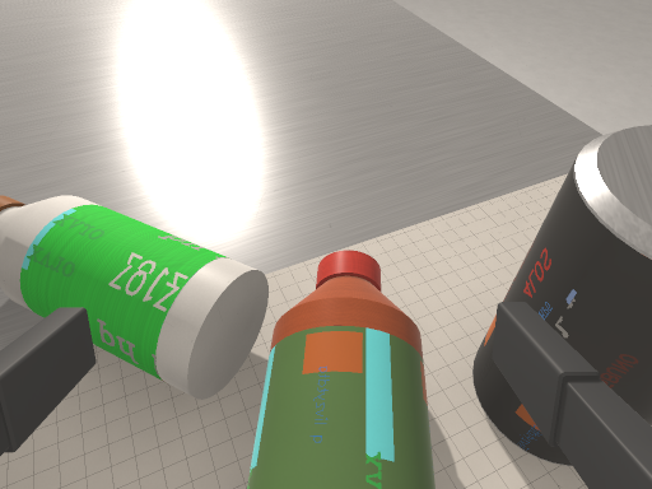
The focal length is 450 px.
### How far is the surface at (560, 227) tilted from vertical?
~0°

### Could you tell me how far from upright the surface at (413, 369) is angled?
~40°

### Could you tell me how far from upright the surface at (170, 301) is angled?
~67°

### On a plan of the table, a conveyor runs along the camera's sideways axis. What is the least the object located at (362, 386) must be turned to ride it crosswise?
~3°

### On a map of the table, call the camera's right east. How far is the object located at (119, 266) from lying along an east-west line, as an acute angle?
~26°

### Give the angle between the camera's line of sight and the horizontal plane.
~47°

